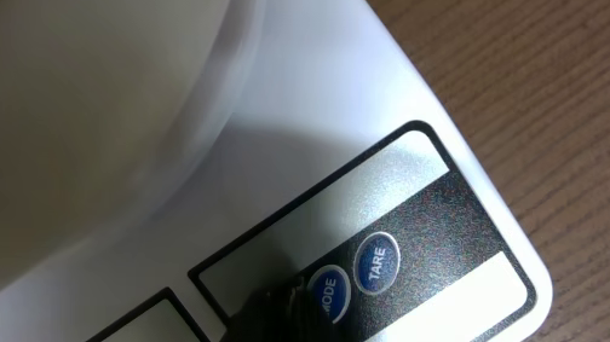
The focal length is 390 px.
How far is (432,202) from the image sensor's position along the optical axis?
0.314ft

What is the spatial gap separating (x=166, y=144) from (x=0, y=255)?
4.9 cm

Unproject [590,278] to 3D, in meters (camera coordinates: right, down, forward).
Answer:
(0.080, 0.030, 0.113)

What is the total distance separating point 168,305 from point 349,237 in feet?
0.153

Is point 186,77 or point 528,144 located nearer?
point 186,77

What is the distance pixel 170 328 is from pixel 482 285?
7.7 centimetres

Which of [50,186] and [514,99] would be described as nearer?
[50,186]

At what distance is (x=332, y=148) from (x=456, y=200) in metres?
0.032

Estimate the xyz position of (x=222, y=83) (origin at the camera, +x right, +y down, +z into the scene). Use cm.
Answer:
(-2.0, -2.1, 9.3)

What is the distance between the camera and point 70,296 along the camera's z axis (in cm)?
9.2

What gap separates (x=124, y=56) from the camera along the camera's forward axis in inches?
3.55

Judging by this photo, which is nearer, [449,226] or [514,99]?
[449,226]

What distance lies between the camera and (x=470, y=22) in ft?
0.388

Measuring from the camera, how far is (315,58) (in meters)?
0.096

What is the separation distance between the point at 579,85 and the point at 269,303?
4.20 inches

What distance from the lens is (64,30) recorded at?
0.089 metres

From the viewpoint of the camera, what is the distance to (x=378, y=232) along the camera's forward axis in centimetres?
9.5

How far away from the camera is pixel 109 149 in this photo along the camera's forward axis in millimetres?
91

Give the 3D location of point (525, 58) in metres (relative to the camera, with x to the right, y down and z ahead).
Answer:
(0.064, -0.033, 0.117)

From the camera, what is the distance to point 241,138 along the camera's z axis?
0.095 meters
